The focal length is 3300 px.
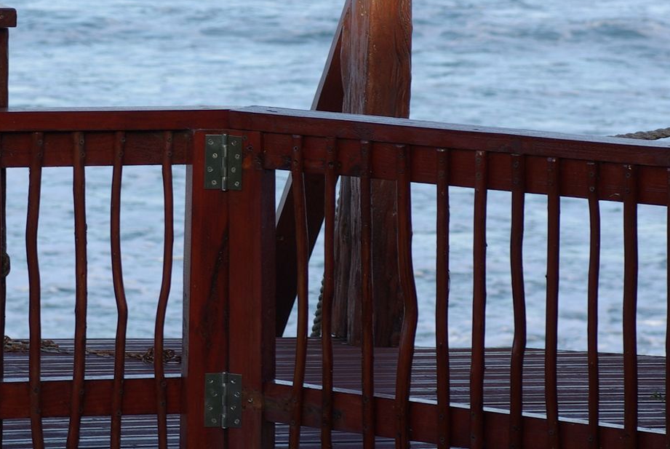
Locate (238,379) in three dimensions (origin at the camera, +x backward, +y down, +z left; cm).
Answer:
(-928, 44, 27)

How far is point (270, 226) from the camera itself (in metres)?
9.07

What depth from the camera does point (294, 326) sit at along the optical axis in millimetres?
26707

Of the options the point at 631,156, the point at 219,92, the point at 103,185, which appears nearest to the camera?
the point at 631,156

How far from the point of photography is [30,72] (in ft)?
143

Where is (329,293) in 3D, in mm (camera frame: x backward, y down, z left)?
(-9353, 196, 15)

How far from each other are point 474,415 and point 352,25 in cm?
394

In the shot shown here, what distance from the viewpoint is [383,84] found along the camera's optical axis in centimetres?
1220

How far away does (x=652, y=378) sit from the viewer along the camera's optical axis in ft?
40.2

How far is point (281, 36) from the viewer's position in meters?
48.0

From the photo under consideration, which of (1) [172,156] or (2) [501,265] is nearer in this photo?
(1) [172,156]

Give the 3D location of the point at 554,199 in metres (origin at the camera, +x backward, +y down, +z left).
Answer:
(-8.24, -0.06, -0.55)

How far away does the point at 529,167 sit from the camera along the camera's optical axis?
8351 mm

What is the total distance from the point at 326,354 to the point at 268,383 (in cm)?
28

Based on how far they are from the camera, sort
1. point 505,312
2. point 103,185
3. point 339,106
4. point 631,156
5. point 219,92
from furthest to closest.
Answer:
point 219,92 > point 103,185 > point 505,312 > point 339,106 > point 631,156

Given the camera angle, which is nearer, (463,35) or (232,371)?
(232,371)

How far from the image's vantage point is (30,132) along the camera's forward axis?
875 cm

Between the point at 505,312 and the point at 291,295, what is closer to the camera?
the point at 291,295

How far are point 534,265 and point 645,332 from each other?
398 centimetres

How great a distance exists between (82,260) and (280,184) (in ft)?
47.1

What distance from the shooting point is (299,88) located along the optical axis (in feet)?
140

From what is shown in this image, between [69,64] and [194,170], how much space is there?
35356mm

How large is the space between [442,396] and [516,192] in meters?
0.71
